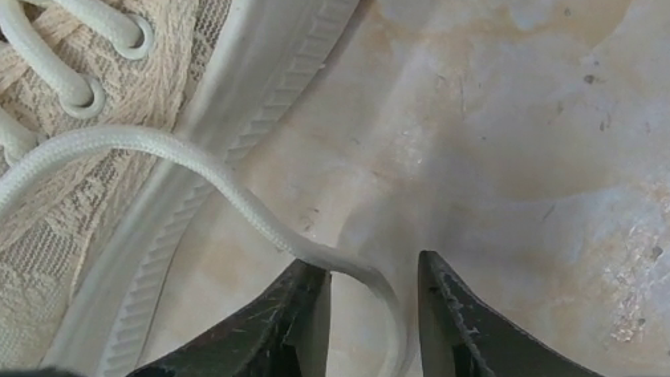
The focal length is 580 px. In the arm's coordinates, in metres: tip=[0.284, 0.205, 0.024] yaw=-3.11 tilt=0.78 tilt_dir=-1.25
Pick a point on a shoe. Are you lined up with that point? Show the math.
Shoe: pixel (3, 226)
Spot straight below the gripper: (380, 252)
Gap right in the image ~ -0.062 m
Gap up in the image ~ 0.016 m
Image right, in the arm's axes = (cos(yaw), sin(yaw)) = (cos(-3.11), sin(-3.11)) = (-1.000, -0.032)
Image up, in the arm's axes = (-sin(yaw), cos(yaw)) = (0.032, -1.000)
Move = gap right * image right + gap up * image up = -0.062 * (-1.000, -0.032) + 0.016 * (0.032, -1.000) = (0.063, -0.014) m
Target = tip + move = (0.284, 0.205) + (0.063, -0.014) = (0.347, 0.191) m
Distance to move = sqrt(0.063**2 + (-0.014)**2) = 0.065 m
Lined up (within 0.02 m)? 0.065 >= 0.02, so no
